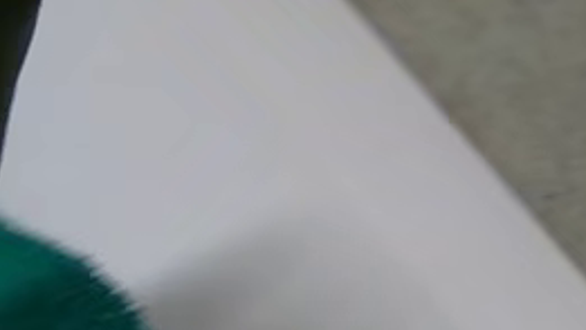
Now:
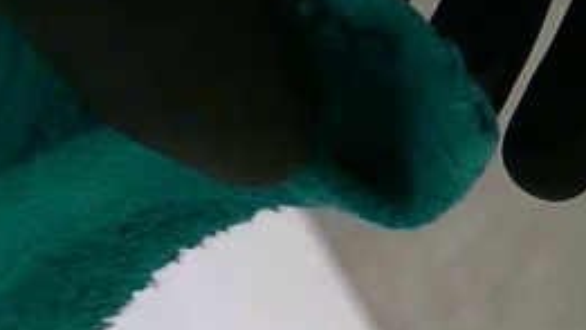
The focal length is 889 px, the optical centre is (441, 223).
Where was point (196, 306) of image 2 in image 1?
[233, 53]
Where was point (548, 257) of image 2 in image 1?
out of view
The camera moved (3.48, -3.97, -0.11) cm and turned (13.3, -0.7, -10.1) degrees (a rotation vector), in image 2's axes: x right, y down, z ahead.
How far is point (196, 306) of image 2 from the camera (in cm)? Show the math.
In image 1: (233, 53)
Lens distortion: small
Corrected for the turn = (233, 53) rotated by (-13.3, 0.7, 10.1) degrees = (263, 229)
Shift in y = 229 - 306 = -77 px
Pixels from centre = 229 - 223 = 6 px
Depth = (focal length · move down - pixels from centre · move ahead) / shift = (889 · (-3.97) - 6 · (-0.11)) / (-77) = (-3529.33 - (-0.66)) / (-77) = -3528.67 / (-77) = 45.8 cm
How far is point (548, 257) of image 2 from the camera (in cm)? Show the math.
In image 1: out of view, so can't triangulate
Depth by eye ≈ 55.9 cm
